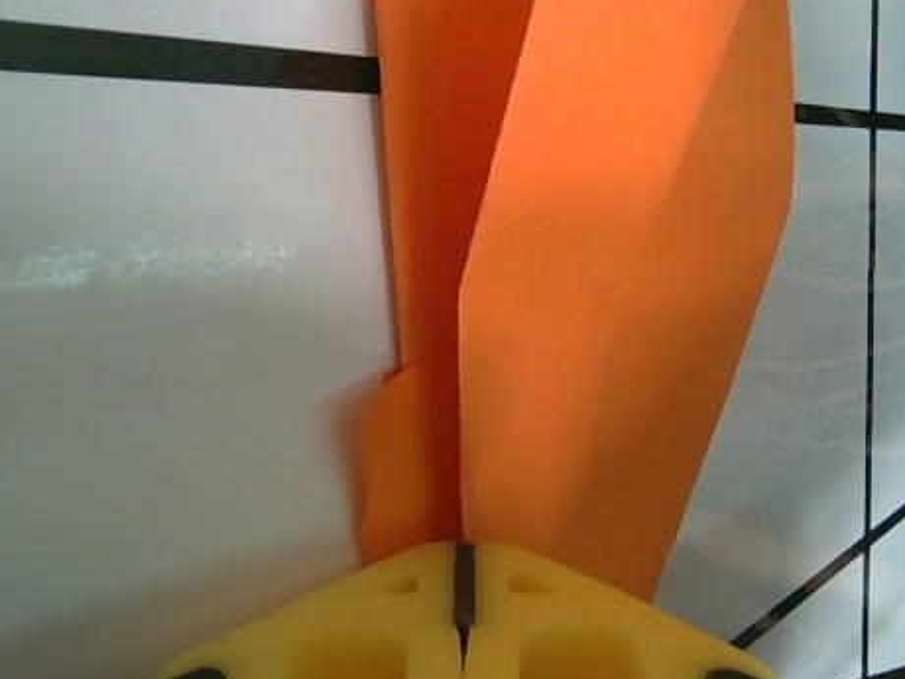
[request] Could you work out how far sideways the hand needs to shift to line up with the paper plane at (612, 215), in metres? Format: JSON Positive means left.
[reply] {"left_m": -0.020}
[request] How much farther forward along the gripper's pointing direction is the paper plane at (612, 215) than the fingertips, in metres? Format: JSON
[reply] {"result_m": 0.030}
